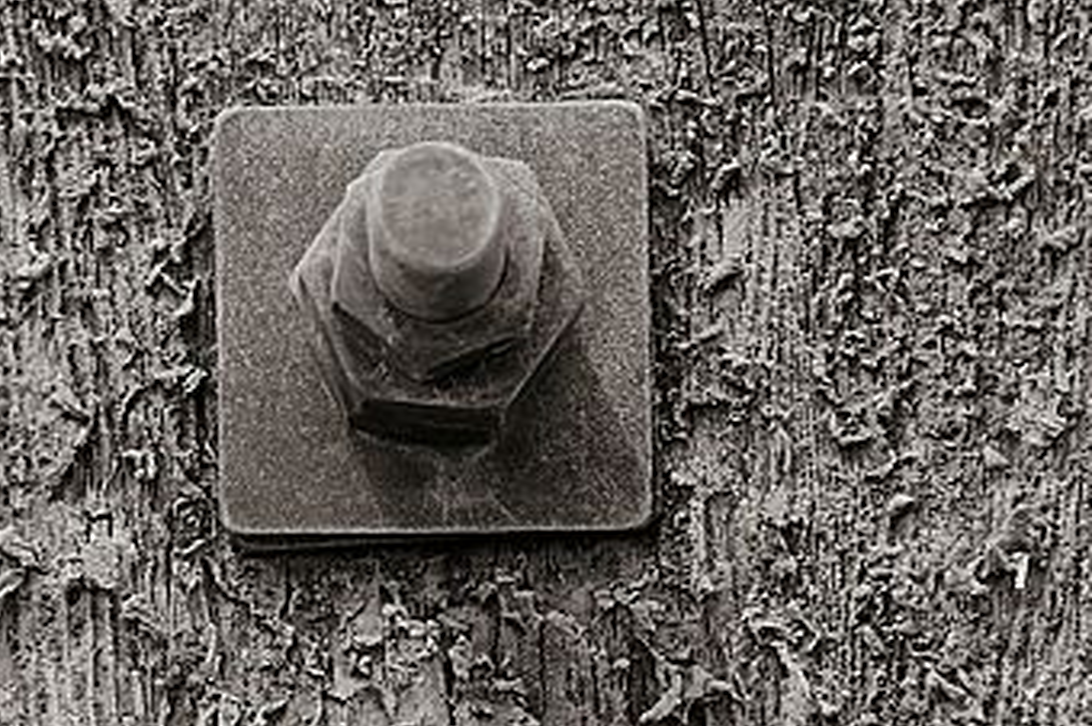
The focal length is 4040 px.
The physical width of the hexagonal nut at 425,351 comes out to 3 centimeters.
A gripper closing on the square metal plate at 409,480 needs an opening of about 5 centimeters.
